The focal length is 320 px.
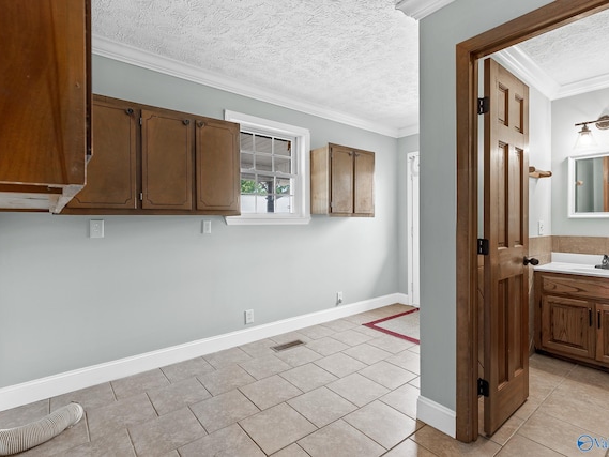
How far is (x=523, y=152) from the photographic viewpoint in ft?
7.44

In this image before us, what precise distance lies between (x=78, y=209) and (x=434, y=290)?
7.97ft

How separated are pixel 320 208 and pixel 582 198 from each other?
2.63m

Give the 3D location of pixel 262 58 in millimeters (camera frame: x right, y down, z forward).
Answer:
(-372, -1503, 2844)

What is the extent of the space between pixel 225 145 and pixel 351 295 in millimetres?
2689

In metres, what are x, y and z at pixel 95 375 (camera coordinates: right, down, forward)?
(-1.65, 1.16, 2.51)

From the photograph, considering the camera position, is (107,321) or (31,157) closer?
(31,157)

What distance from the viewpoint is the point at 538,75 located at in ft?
9.99

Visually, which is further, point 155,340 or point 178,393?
point 155,340

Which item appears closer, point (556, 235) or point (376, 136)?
point (556, 235)

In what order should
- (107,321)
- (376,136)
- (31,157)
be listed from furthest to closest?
(376,136) > (107,321) > (31,157)

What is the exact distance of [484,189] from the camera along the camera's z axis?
1894 millimetres

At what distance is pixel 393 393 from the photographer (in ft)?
7.99

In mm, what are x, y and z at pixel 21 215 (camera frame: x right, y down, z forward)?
(-2024, -93, 2261)

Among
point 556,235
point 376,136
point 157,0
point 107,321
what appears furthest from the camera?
point 376,136

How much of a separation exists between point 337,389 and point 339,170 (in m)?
2.37

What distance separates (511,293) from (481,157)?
0.93 m

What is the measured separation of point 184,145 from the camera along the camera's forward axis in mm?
2645

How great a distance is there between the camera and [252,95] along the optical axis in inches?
134

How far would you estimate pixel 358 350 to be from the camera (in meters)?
3.23

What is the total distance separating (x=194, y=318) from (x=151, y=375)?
57cm

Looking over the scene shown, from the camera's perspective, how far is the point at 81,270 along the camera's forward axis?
2481 mm

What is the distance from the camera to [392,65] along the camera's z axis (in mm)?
3031
